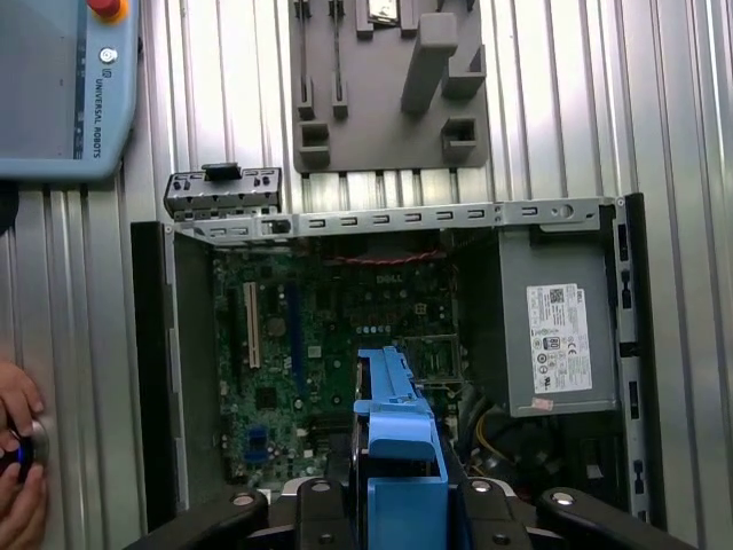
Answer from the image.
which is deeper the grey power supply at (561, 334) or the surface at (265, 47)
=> surface at (265, 47)
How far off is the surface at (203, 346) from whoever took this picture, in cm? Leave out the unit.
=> 40.4
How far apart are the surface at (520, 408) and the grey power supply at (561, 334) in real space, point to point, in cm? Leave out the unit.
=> 6.2
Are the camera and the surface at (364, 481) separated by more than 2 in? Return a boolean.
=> true
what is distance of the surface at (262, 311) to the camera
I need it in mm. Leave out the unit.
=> 461
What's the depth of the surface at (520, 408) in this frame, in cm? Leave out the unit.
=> 32.6
